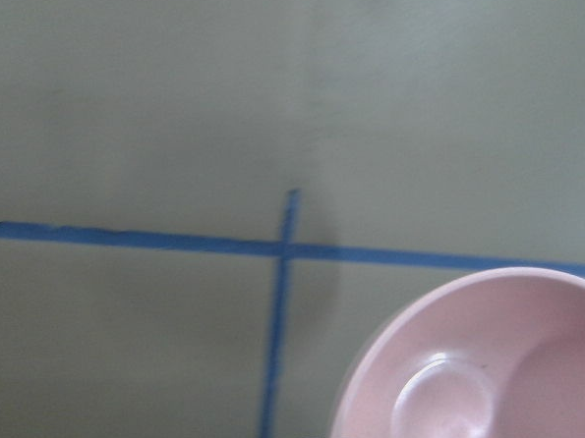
Not the pixel distance, the real one: how far is the surface at <312, 253> from the surface at <151, 59>, in millimetres?
Answer: 152
Next: the surface at <534, 219> or the surface at <151, 59>, which is closer to the camera?
Answer: surface at <151, 59>
What depth does the camera see the surface at <236, 408> at, in millimetres?
Answer: 271
Say the depth of the surface at <279, 304>. I need it in millimetres.
Answer: 280
